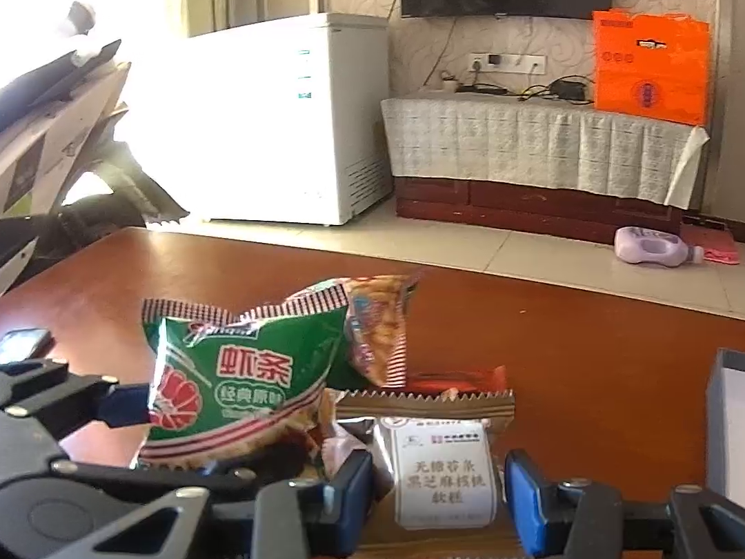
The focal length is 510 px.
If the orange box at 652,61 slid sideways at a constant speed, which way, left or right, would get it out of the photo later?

left

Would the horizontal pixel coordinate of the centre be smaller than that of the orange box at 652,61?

yes

